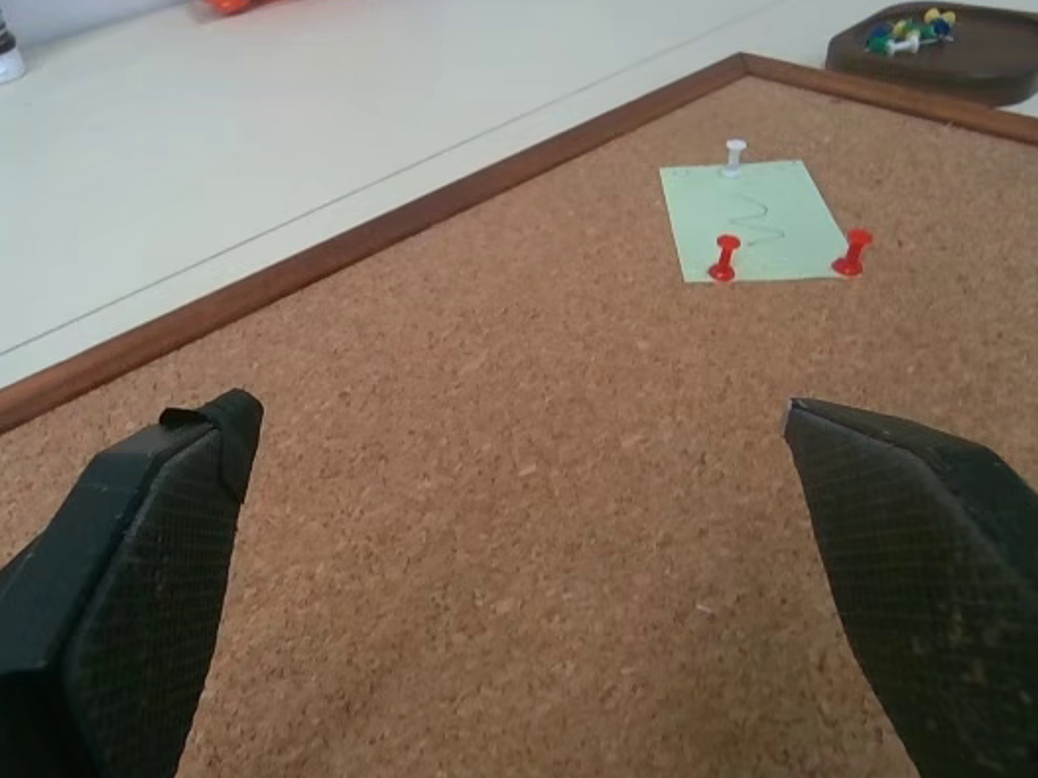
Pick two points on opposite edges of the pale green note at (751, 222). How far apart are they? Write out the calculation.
Physical span ≈ 5.0 cm
Opposite edges: (673, 227), (832, 218)
Span in the image = √((832 − 673)² + (227 − 218)²) = 159 px
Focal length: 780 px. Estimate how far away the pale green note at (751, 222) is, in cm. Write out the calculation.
Depth = focal length × physical span / span in the image = 780 × 5.0 / 159 = 24.5 cm
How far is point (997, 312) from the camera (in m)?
0.20
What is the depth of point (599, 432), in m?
0.18
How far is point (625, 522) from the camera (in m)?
0.16
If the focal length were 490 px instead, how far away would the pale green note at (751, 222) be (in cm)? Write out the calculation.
Depth = focal length × physical span / span in the image = 490 × 5.0 / 159 = 15.4 cm
